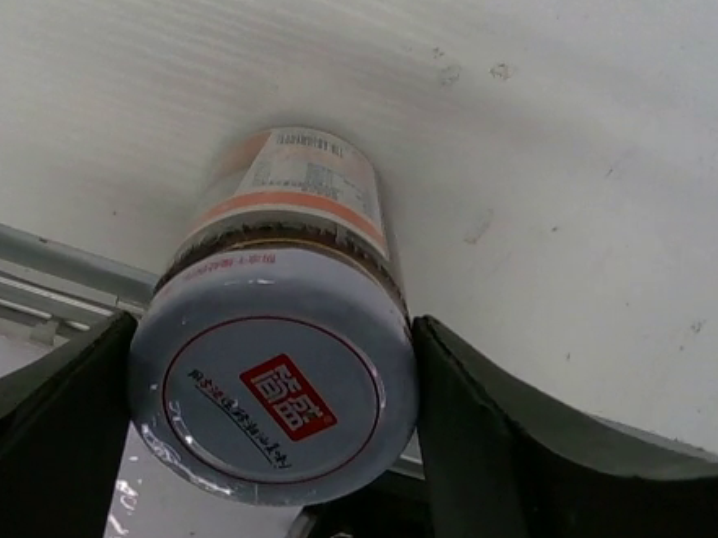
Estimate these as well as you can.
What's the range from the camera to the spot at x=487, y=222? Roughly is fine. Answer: 22 cm
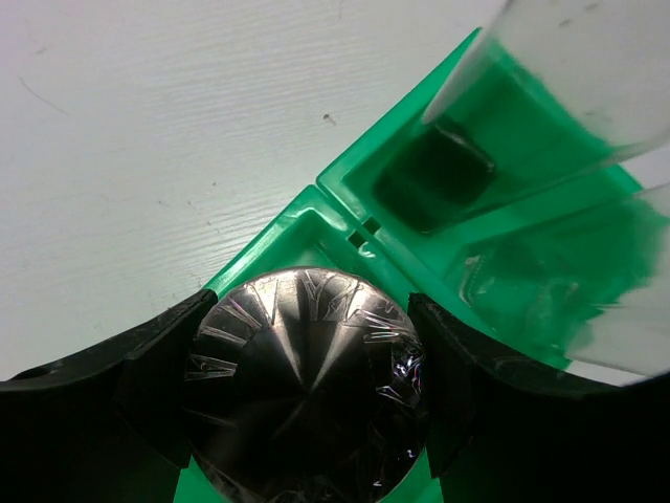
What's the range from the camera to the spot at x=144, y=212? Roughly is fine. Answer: 27 cm
